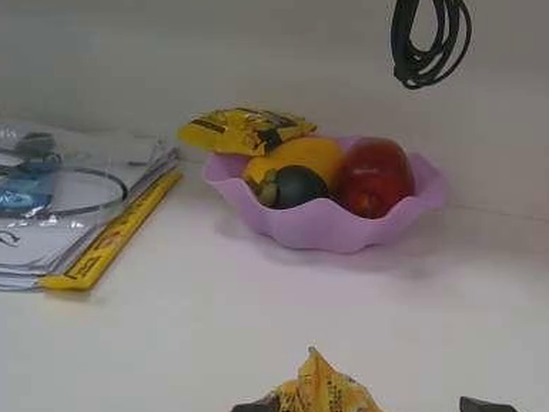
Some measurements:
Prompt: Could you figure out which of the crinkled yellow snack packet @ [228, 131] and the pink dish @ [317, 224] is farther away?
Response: The crinkled yellow snack packet is more distant.

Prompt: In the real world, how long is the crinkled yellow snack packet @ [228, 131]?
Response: It's about 101 millimeters long.

